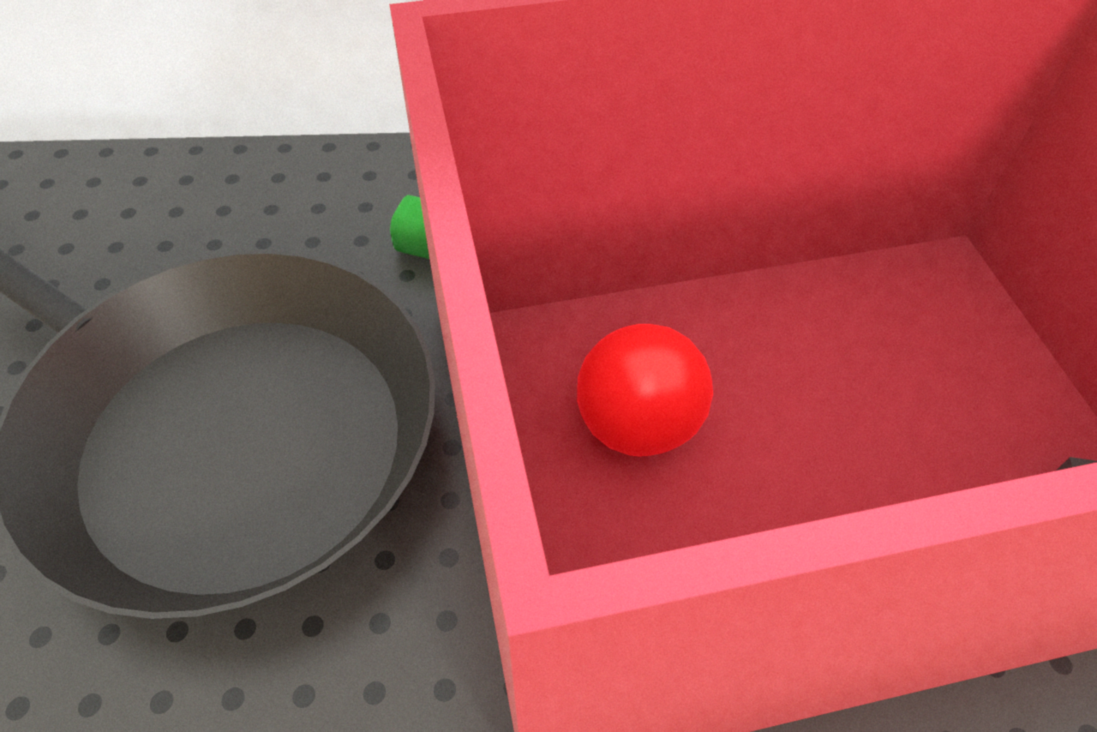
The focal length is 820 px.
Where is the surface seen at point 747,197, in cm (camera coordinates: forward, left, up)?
(51.8, -12.6, 10.6)

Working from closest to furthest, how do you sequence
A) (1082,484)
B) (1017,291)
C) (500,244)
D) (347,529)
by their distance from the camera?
(1082,484) < (347,529) < (500,244) < (1017,291)

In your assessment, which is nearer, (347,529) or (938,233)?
(347,529)

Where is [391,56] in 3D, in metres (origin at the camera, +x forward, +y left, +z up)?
(0.770, 0.147, 0.290)

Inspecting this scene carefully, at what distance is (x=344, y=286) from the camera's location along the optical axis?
1.719 feet

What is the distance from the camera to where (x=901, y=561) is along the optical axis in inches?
9.09

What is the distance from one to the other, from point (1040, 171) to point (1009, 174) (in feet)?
0.09

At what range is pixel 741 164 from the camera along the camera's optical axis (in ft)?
1.62

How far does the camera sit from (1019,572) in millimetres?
269

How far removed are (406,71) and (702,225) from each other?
243 millimetres

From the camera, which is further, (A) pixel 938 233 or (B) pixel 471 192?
(A) pixel 938 233

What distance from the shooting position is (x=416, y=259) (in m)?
0.59

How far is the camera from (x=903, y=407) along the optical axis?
20.13 inches

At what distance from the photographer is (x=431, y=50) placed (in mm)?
390

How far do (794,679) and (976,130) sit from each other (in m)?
0.37

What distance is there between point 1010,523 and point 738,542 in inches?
3.04

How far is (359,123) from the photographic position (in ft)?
2.72

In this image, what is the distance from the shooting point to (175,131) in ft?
2.72

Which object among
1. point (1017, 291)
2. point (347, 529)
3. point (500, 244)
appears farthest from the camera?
point (1017, 291)

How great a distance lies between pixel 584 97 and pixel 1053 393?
0.35m

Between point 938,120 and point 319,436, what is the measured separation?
422 millimetres

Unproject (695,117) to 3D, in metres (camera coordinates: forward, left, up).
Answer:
(0.457, -0.082, 0.139)

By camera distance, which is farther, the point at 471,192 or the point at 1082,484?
the point at 471,192
